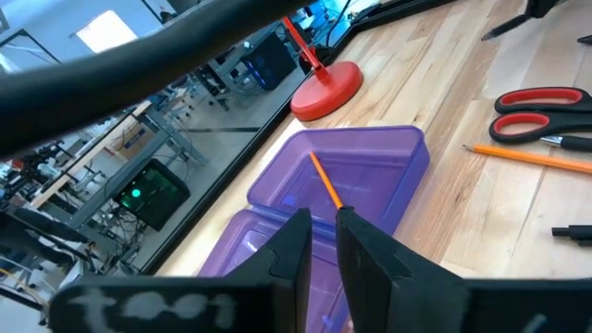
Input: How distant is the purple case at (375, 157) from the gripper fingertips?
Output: 0.277 m from the fingertips.
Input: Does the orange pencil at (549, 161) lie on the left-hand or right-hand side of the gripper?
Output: Should be right.
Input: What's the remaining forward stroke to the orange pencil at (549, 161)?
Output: About 0.133 m along the axis.
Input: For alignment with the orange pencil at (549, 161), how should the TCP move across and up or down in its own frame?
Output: You'd move 0.194 m right and 0.021 m down.
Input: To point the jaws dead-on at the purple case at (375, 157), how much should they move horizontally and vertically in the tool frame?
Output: You'd move 0.084 m right and 0.057 m down.
